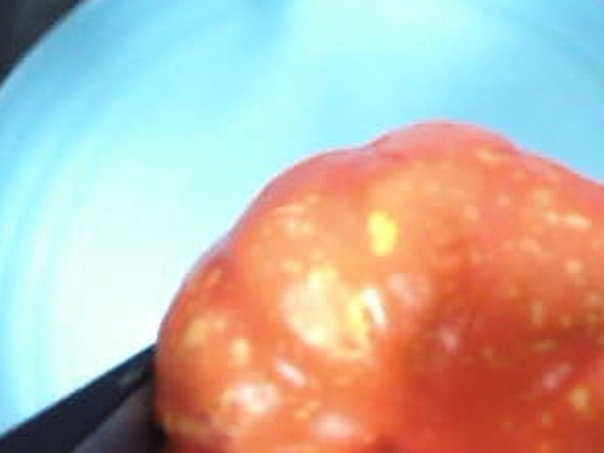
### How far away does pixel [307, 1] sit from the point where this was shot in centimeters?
About 23.6 cm

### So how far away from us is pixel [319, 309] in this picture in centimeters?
About 10.1 cm

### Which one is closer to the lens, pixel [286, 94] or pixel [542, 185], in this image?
Pixel [542, 185]

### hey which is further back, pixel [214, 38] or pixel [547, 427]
Pixel [214, 38]

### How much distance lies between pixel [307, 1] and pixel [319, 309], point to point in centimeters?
About 15.0 cm

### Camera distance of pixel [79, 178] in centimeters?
About 23.6 cm

